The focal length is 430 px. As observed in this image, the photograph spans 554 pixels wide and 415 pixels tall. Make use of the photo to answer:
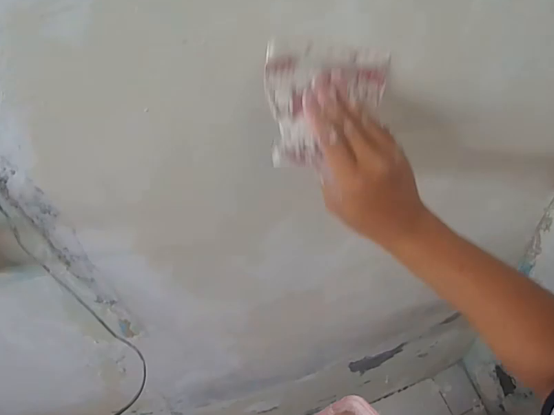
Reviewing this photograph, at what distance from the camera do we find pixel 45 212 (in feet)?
1.28

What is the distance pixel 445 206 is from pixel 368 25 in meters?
0.36

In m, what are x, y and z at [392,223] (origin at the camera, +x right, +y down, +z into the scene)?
(0.103, 0.015, 0.370)

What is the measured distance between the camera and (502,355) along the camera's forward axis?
34.6 cm

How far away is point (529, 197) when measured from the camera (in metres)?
0.71

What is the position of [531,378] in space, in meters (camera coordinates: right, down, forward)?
(0.238, 0.170, 0.330)

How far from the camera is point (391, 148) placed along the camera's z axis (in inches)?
14.48

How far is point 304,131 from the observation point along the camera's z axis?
375 mm

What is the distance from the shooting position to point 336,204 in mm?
385

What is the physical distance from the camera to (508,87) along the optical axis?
486 mm

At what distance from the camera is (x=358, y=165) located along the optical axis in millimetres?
359

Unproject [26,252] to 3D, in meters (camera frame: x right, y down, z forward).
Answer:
(-0.282, 0.055, 0.415)

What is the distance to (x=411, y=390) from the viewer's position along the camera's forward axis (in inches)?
57.77
